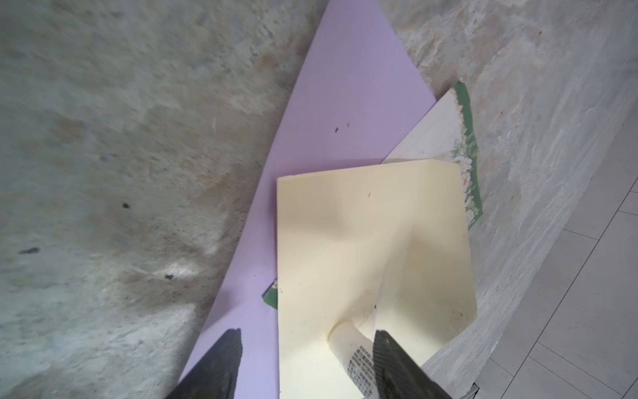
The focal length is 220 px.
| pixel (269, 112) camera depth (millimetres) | 90 |
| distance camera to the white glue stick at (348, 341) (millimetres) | 148 |
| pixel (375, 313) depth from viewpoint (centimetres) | 17.7 |
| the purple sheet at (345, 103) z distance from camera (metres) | 0.105 |
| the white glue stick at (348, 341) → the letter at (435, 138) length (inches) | 5.4 |
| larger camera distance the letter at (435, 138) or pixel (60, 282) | letter at (435, 138) |
